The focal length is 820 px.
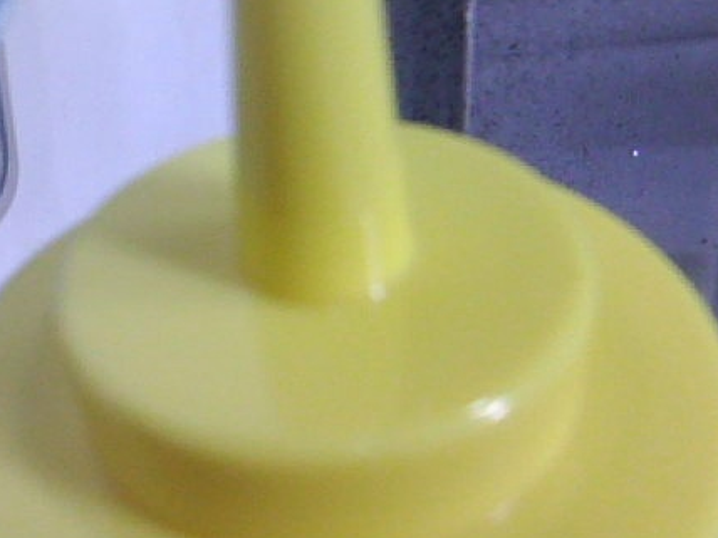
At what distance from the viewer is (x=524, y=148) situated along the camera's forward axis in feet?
1.202

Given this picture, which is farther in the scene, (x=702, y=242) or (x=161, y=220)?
(x=702, y=242)

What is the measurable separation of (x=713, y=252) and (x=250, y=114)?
2.856 feet

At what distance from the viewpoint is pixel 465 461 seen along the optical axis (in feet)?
0.166

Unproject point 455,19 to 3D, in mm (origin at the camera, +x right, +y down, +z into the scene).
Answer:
(35, -91, 306)

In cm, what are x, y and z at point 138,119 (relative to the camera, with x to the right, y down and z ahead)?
(-8.1, -5.4, 30.4)

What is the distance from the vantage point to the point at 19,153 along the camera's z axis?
0.263 metres

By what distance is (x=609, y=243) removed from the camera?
7.6 cm

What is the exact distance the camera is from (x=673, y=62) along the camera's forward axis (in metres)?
0.587

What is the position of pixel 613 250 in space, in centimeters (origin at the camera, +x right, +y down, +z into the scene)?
(2.3, -0.2, 7.5)

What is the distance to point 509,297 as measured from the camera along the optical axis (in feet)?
0.187

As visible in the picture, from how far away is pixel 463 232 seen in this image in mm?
63

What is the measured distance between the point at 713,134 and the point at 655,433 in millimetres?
776

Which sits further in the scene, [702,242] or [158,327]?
[702,242]

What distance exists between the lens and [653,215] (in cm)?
59.6

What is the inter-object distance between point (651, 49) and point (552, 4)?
0.628 ft

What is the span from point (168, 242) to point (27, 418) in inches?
0.67

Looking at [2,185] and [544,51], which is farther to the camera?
[544,51]

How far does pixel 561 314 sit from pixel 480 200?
0.046ft

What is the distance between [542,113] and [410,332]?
1.123ft

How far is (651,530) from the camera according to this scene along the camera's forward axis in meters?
0.053

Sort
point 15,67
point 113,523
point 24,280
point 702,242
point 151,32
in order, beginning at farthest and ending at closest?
point 702,242
point 151,32
point 15,67
point 24,280
point 113,523

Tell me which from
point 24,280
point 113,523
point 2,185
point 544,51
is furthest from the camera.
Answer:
point 544,51
